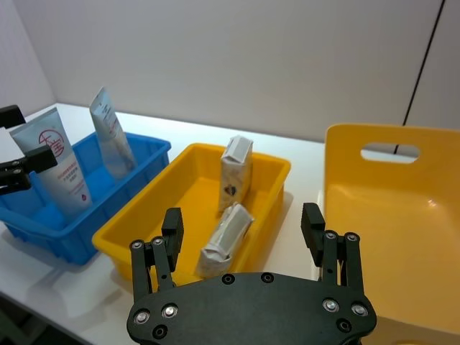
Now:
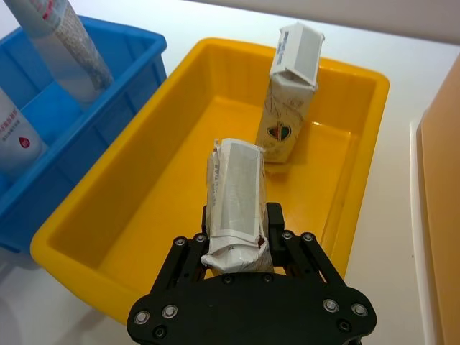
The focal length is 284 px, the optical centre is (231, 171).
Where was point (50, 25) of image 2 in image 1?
[112, 136]
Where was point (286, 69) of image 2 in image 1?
[228, 155]
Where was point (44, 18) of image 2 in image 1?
[109, 132]
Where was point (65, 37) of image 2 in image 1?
[117, 141]
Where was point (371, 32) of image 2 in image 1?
[302, 140]
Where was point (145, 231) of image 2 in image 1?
hidden
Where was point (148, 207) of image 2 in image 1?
[152, 237]
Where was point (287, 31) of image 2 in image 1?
[232, 139]
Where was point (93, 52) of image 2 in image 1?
[128, 150]
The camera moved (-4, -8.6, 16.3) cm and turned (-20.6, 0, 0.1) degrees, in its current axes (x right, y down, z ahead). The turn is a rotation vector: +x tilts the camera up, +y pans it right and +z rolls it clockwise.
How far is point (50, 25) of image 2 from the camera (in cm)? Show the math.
Same point in image 1: (112, 136)
Lens distortion: small
Without the rotation = (112, 136) rotated by (20.6, 0, -0.1) degrees = (98, 23)
Shift in x = 98 - 50 = 48 px
Pixels from centre = 98 - 231 = -133 px
Depth = (focal length · move right - pixels from centre · move ahead) / shift = (284 · (-4) - (-133) · 16.3) / 48 = (-1136 - (-2167.9)) / 48 = 1031.9 / 48 = 21.5 cm
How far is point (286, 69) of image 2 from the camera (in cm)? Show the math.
Same point in image 1: (228, 155)
Lens distortion: small
Without the rotation = (228, 155) rotated by (20.6, 0, -0.1) degrees = (228, 46)
Shift in x = 228 - 286 = -58 px
Pixels from centre = 228 - 231 = -3 px
Depth = (focal length · move right - pixels from centre · move ahead) / shift = (284 · (-4) - (-3) · 16.3) / (-58) = (-1136 - (-48.9)) / (-58) = -1087.1 / (-58) = 18.7 cm
